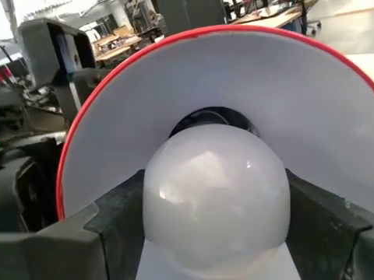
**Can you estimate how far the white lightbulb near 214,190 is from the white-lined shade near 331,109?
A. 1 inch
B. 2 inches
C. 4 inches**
B.

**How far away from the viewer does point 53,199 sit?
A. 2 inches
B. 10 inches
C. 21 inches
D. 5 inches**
D.

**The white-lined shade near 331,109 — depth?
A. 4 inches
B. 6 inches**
A.

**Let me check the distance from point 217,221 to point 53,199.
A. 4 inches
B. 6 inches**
A.

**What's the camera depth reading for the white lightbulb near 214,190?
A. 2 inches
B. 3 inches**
B.

